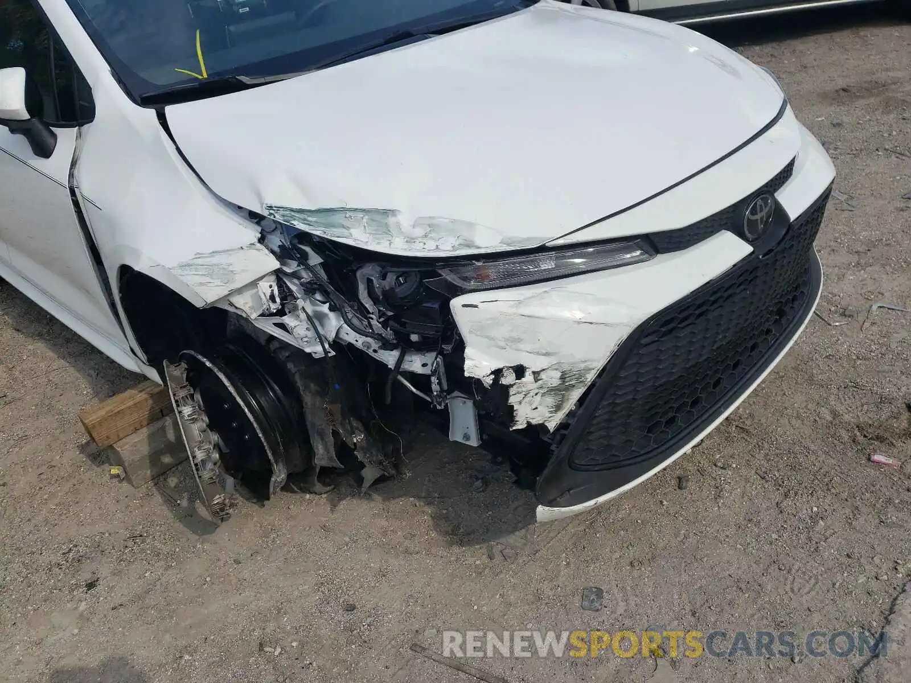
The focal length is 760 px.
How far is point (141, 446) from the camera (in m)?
2.826
